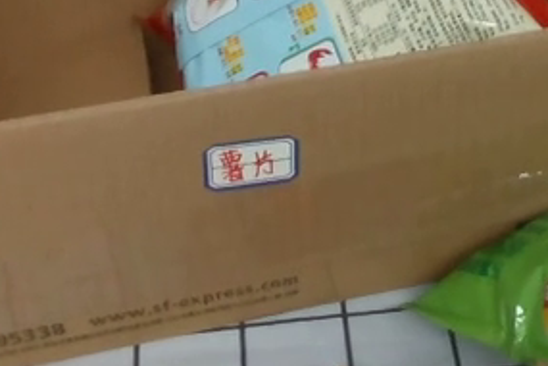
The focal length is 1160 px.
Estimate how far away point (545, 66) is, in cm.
48.4
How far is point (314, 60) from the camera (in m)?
0.564
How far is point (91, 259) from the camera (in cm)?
49.4
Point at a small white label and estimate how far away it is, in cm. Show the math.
Position in the image: (237, 164)
Edge pixels: (207, 169), (296, 157)
Size in the image = sqrt((296 - 207)^2 + (169 - 157)^2) = 90 px
Physical size ≈ 3.7 cm
Depth = focal length * physical size / size in the image = 1160 * 3.7 / 90 = 47.7 cm
